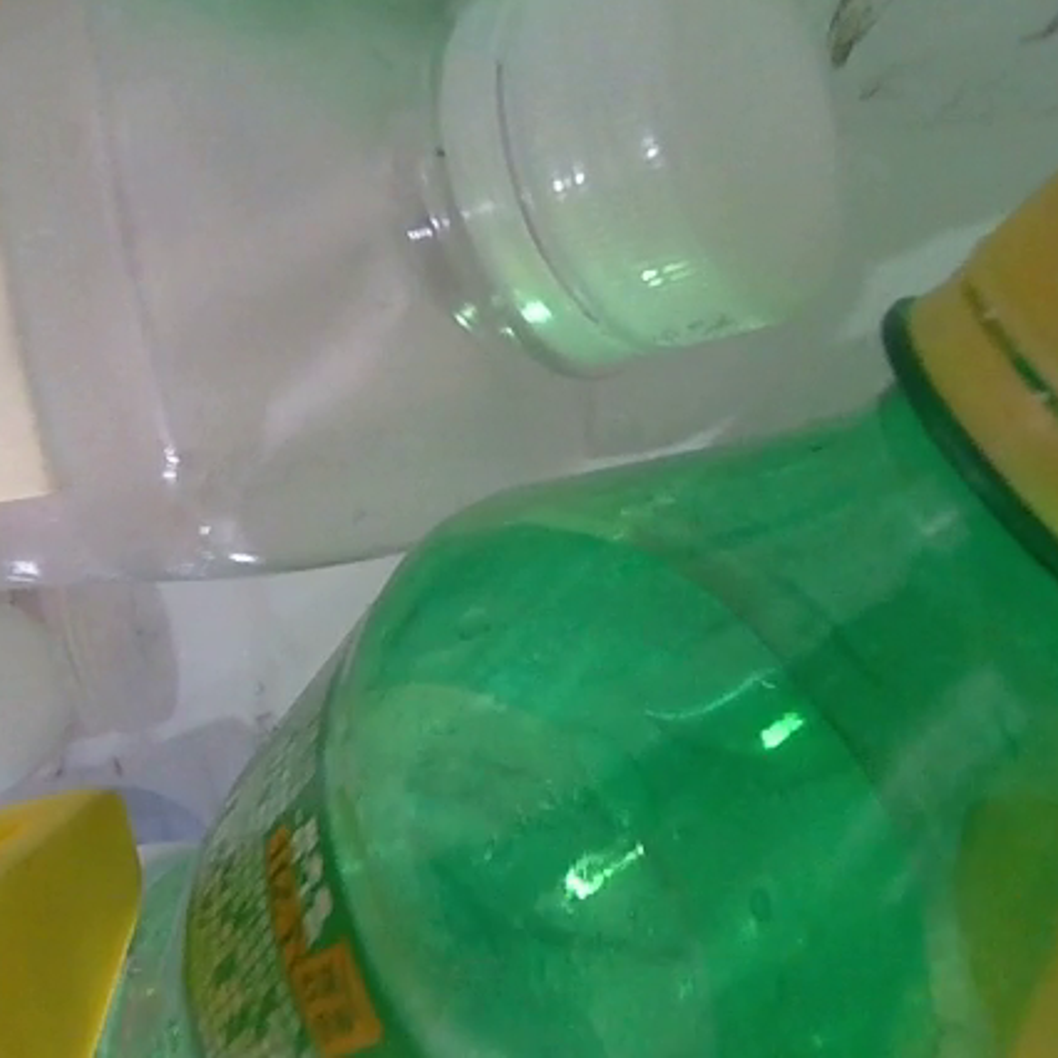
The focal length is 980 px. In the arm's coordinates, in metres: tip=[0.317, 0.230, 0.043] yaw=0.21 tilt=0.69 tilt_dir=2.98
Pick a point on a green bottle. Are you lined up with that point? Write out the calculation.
Green bottle: pixel (723, 753)
Going straight down, the gripper lands at: (549, 847)
Error right in the image ≈ 0.026 m
Error up in the image ≈ 0.024 m
Image right, in the arm's axes = (cos(yaw), sin(yaw)) = (cos(0.21), sin(0.21)) = (0.978, 0.208)
Image up, in the arm's axes = (-sin(yaw), cos(yaw)) = (-0.208, 0.978)
Move = error right × image right + error up × image up = 0.026 × (0.978, 0.208) + 0.024 × (-0.208, 0.978) = (0.020, 0.029) m
Target = tip + move = (0.317, 0.230) + (0.020, 0.029) = (0.337, 0.259) m
Distance to move = √(0.020² + 0.029²) = 0.035 m
Lined up (within 0.02 m)? 0.035 ≥ 0.02, so no
